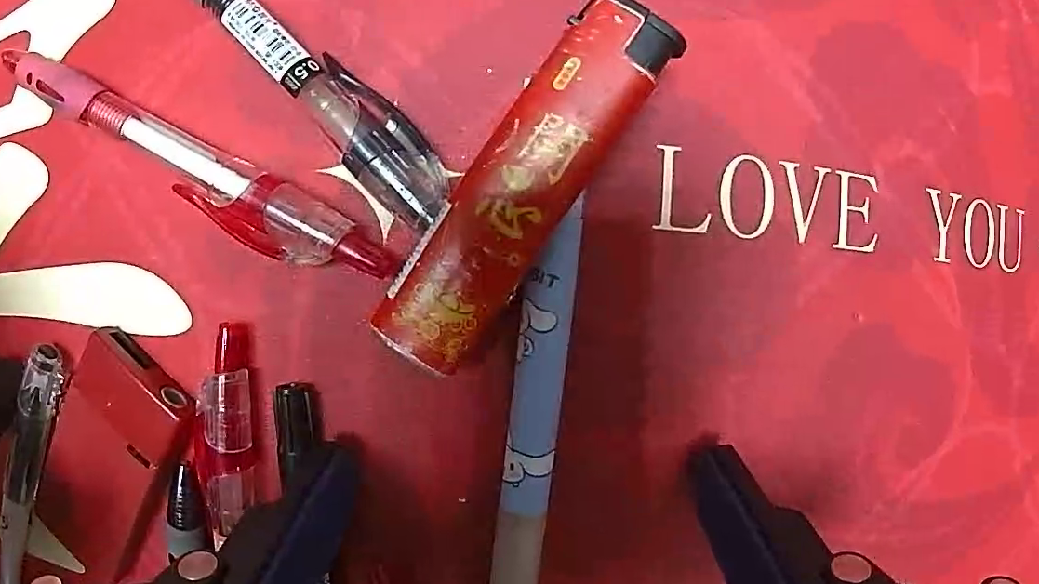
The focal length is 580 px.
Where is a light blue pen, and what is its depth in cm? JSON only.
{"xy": [552, 280], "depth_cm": 9.5}
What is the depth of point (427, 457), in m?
0.105
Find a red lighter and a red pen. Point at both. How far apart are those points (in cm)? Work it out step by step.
Red lighter: at (556, 133), depth ≈ 8.5 cm
Red pen: at (273, 217), depth ≈ 9.5 cm
Offset in the image plane ≈ 5.1 cm
Depth offset = 9.5 - 8.5 = 1.0 cm
Total distance = √(offset in the image plane² + depth offset²) = √(5.1² + 1.0²) = 5.2 cm
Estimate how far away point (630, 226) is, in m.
0.101
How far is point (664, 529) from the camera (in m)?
0.106
